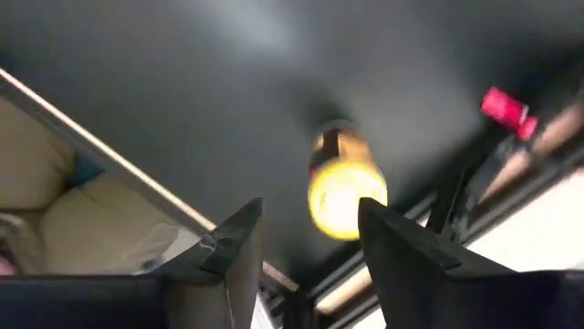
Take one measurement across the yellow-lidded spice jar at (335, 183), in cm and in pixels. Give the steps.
Physical span ≈ 4.7 cm
Edges: (308, 183), (385, 183)
Apparent span = 385 − 308 = 77 px
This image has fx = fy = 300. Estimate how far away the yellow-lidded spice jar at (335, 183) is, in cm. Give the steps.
Depth = focal length × physical span / apparent span = 300 × 4.7 / 77 = 18.3 cm
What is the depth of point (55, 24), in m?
0.27
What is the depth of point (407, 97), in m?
0.26
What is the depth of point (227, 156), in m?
0.31
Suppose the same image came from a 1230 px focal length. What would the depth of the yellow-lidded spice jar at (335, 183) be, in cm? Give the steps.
Depth = focal length × physical span / apparent span = 1230 × 4.7 / 77 = 75.1 cm
